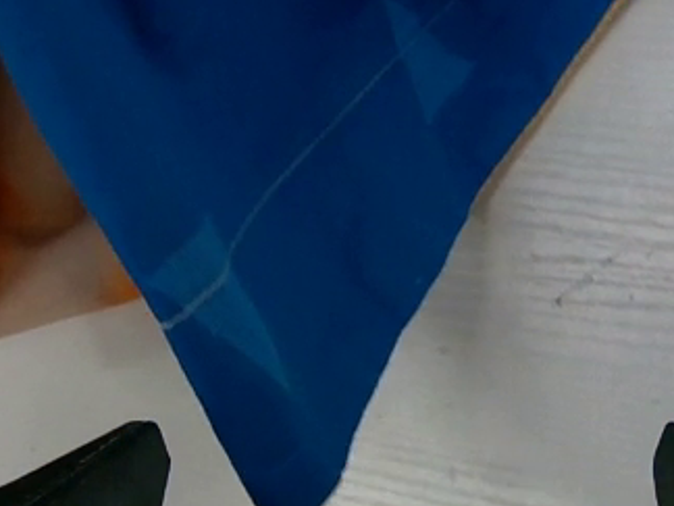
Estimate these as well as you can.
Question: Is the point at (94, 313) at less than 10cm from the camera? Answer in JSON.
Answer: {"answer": false}

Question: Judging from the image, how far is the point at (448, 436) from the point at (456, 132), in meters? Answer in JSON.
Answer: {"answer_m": 0.08}

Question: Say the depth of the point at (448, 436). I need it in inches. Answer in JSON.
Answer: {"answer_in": 9}

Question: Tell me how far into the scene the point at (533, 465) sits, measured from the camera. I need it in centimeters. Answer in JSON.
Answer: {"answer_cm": 22}

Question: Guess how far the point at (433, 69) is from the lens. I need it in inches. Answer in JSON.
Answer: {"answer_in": 8}

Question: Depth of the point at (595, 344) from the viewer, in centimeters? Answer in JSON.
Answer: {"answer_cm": 21}

